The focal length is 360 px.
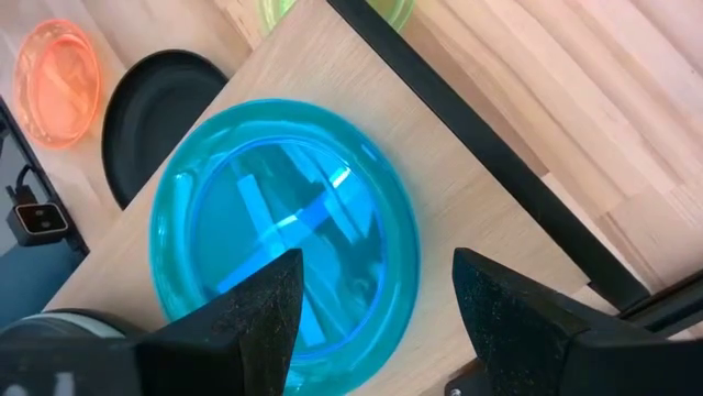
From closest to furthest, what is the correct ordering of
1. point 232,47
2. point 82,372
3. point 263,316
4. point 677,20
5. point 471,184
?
point 82,372
point 263,316
point 471,184
point 677,20
point 232,47

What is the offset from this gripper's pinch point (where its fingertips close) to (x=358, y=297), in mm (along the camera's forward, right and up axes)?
(66, -6, -29)

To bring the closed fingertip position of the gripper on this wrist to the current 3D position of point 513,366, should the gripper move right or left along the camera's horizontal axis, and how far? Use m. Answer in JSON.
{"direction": "right", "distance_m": 0.025}

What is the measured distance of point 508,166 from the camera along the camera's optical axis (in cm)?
12.5

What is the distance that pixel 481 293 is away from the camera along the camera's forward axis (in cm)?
8.8

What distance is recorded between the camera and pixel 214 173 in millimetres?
196

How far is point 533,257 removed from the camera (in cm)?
15.6

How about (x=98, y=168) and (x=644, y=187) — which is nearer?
(x=644, y=187)

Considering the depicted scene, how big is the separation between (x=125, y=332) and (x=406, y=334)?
158 mm

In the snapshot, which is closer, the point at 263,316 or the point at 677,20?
the point at 263,316

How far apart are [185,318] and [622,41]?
1.090 feet

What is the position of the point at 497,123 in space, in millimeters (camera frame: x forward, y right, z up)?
(289, 120, 63)

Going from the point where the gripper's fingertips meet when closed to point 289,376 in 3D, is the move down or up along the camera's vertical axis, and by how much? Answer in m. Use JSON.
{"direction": "down", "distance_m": 0.074}

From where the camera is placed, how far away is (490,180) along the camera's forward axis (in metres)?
0.159

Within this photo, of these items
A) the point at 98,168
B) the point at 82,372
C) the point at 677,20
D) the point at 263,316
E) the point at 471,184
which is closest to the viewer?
the point at 82,372

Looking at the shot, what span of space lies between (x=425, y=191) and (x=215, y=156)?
0.370ft

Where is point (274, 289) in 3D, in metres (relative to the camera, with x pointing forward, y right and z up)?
(0.075, -0.016, -0.019)

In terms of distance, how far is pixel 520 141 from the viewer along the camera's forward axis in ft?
0.932

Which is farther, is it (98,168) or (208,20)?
(98,168)

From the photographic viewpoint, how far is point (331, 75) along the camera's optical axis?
0.592ft

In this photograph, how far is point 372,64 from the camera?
173 millimetres

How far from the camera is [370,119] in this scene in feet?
0.575

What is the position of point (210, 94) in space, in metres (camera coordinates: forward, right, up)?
(0.366, -0.143, 0.110)

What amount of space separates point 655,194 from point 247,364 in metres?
0.311

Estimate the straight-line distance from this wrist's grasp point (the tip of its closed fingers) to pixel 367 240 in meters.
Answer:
0.063

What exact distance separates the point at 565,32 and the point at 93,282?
389 mm

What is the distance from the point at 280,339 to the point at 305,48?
5.93 inches
